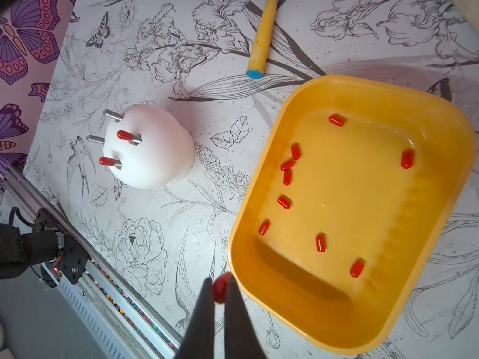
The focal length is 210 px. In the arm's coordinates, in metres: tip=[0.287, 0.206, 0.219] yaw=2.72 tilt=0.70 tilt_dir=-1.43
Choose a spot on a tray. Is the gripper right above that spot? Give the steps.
Tray: at (379, 207)
Where the gripper would land: (219, 290)
Gap right in the picture ≈ 0.111 m
Gap up in the picture ≈ 0.031 m
Picture right, in the arm's axes = (cos(yaw), sin(yaw)) = (cos(2.72), sin(2.72)) = (-0.912, 0.409)
Picture up, in the arm's axes = (-sin(yaw), cos(yaw)) = (-0.409, -0.912)
Move = gap right · picture right + gap up · picture up = 0.111 · (-0.912, 0.409) + 0.031 · (-0.409, -0.912) = (-0.114, 0.017) m
Goal = tip + move = (0.287, 0.206) + (-0.114, 0.017) = (0.173, 0.223) m
Distance to move = √((-0.114)² + 0.017²) = 0.115 m
Lined up (within 0.02 m)? 0.115 ≥ 0.02, so no
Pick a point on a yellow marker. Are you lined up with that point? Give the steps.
Yellow marker: at (259, 54)
Where the gripper would land: (219, 290)
Gap right in the picture ≈ -0.021 m (as if seen from straight overhead; perspective puts the point's pixel right of the landing spot)
Gap up in the picture ≈ 0.228 m
Picture right, in the arm's axes = (cos(yaw), sin(yaw)) = (cos(2.72), sin(2.72)) = (-0.912, 0.409)
Picture up, in the arm's axes = (-sin(yaw), cos(yaw)) = (-0.409, -0.912)
Move = gap right · picture right + gap up · picture up = -0.021 · (-0.912, 0.409) + 0.228 · (-0.409, -0.912) = (-0.074, -0.217) m
Goal = tip + move = (0.287, 0.206) + (-0.074, -0.217) = (0.213, -0.011) m
Distance to move = √((-0.074)² + (-0.217)²) = 0.229 m
Lined up (within 0.02 m)? 0.229 ≥ 0.02, so no
